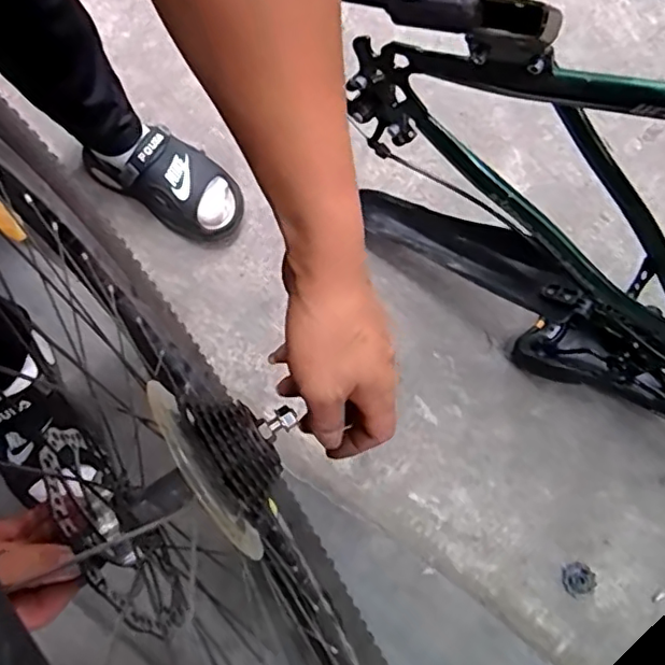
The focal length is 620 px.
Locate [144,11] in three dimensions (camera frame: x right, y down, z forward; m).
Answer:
(-0.317, -0.542, 1.040)

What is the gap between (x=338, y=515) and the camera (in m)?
0.726

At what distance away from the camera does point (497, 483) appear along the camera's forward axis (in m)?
0.819

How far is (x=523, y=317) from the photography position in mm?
880

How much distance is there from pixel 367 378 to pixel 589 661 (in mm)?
623

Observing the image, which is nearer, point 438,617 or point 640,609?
point 438,617

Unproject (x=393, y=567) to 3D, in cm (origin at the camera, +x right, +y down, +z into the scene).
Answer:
(6.9, 26.8, 70.2)

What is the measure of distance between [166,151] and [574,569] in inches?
30.95

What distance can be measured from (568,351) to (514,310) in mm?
101

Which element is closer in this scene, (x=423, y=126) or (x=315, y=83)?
(x=315, y=83)

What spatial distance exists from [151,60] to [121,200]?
26.0 cm

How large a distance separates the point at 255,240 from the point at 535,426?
479 millimetres

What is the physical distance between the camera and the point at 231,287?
2.964ft

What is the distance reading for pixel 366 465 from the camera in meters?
0.826

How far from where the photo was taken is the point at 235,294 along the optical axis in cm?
89.9

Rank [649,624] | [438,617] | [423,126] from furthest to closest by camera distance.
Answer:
1. [649,624]
2. [438,617]
3. [423,126]

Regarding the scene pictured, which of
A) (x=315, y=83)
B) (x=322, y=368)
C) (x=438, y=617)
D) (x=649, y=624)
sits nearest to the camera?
(x=315, y=83)

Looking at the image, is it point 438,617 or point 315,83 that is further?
point 438,617

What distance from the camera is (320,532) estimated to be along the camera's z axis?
71.5 cm

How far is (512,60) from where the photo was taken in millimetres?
414

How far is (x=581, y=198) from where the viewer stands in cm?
95.4

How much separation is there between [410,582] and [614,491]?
31.8 cm

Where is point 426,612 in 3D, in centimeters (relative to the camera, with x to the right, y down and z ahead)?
(10.4, 31.1, 68.3)
